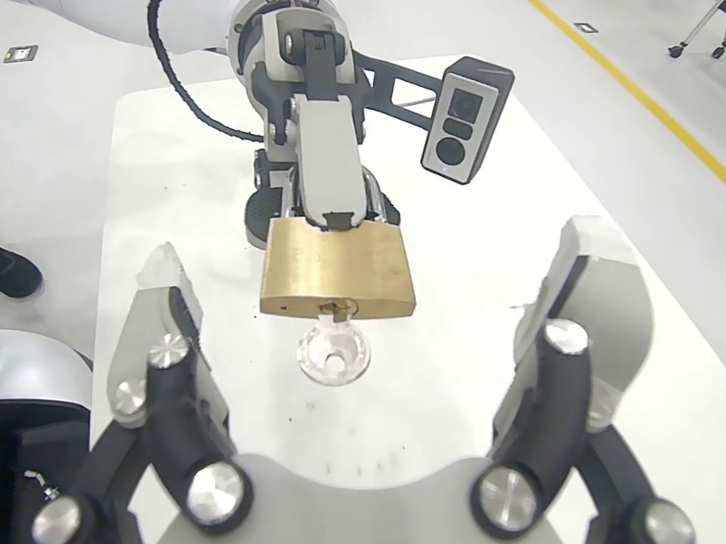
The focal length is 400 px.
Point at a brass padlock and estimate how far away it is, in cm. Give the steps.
Location: (356, 272)
Endpoints: (264, 265), (409, 273)
Size in the image = √((409 - 264)² + (273 - 265)²) = 145 px
True size ≈ 4.6 cm
Distance = focal length · true size / size in the image = 400 · 4.6 / 145 = 12.7 cm
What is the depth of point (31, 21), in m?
1.994
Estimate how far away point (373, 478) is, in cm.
30.6
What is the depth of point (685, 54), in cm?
244.1
